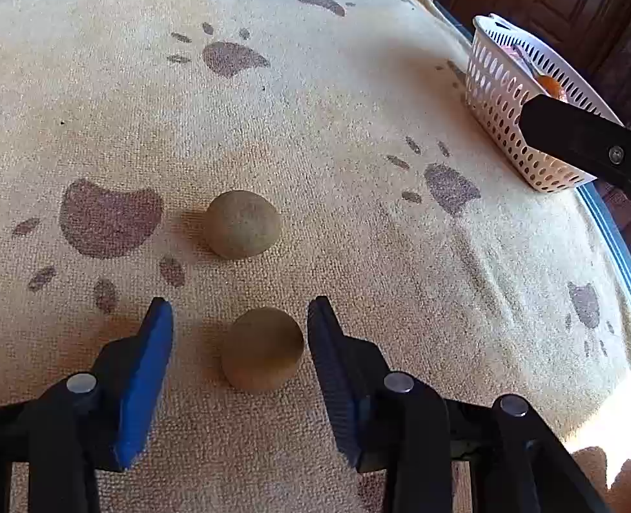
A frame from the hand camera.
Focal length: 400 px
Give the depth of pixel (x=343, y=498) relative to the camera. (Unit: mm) About 118 millimetres
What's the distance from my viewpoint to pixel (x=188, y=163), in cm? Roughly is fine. About 17 centimetres
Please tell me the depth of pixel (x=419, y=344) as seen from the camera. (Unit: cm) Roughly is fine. About 16 centimetres
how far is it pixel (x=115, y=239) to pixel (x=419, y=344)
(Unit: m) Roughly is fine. About 0.13 metres
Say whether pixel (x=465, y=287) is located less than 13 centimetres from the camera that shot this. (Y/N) N
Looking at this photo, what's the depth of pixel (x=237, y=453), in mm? About 115 millimetres
